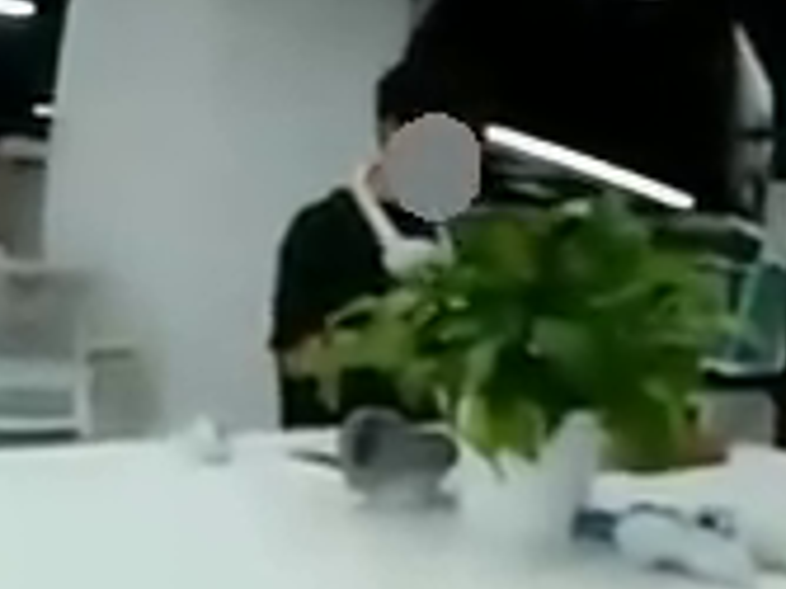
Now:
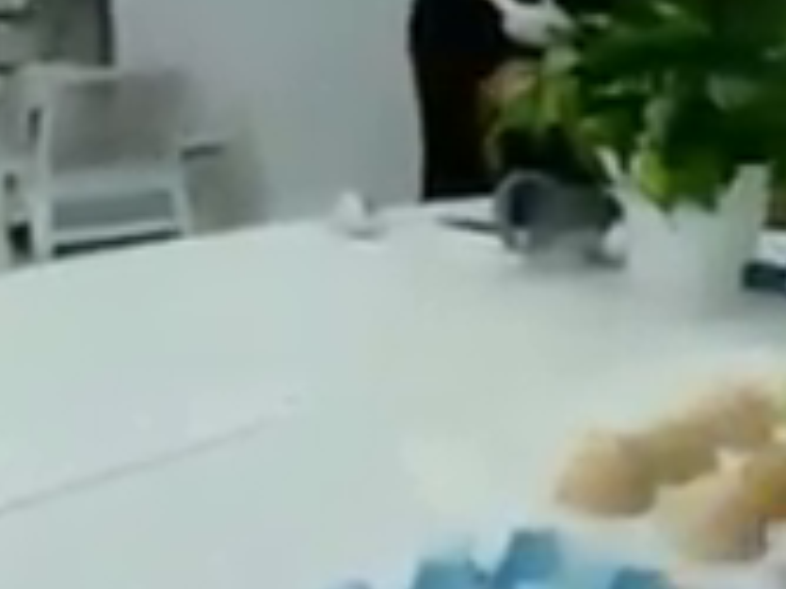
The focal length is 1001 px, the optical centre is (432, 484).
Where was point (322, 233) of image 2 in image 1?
[177, 455]
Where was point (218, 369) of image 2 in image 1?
out of view
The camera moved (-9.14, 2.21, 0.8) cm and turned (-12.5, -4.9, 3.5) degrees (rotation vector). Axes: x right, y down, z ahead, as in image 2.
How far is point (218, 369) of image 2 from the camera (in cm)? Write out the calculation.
Match in image 1: out of view, so can't triangulate
Estimated depth ≈ 67.4 cm
